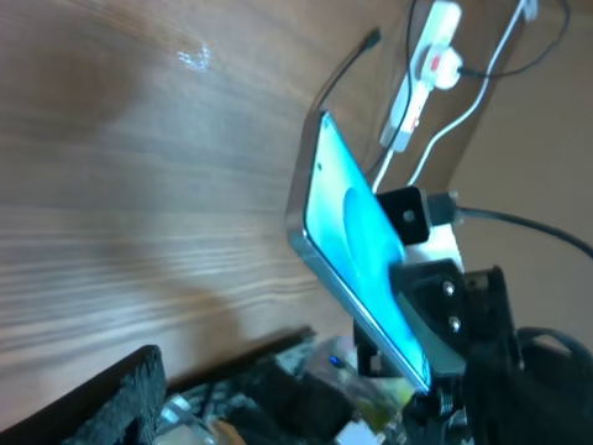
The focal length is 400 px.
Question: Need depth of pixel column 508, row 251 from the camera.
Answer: 85.3 cm

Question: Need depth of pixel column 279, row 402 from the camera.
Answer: 52.8 cm

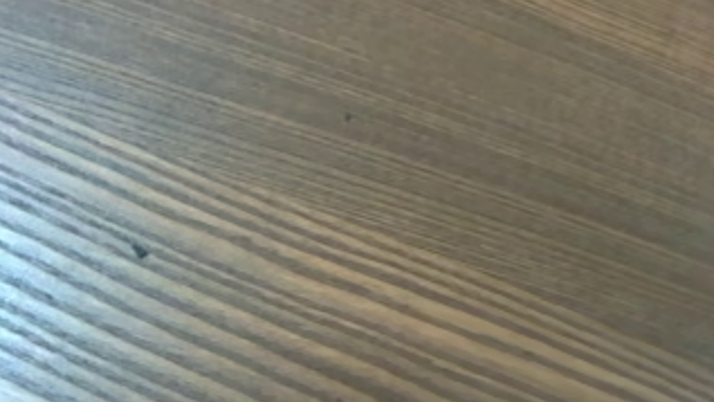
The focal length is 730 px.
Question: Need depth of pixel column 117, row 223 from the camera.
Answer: 22.6 cm

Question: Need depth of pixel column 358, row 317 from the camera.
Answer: 22.5 cm

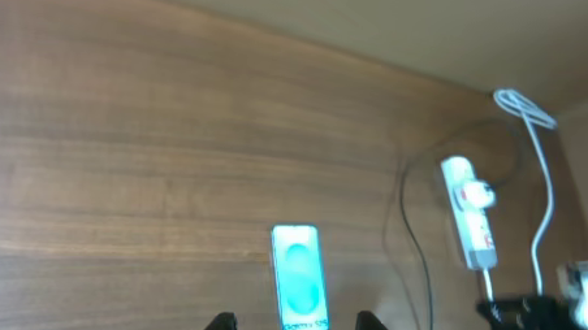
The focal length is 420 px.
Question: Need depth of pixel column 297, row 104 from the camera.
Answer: 67.0 cm

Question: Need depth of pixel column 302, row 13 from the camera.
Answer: 67.8 cm

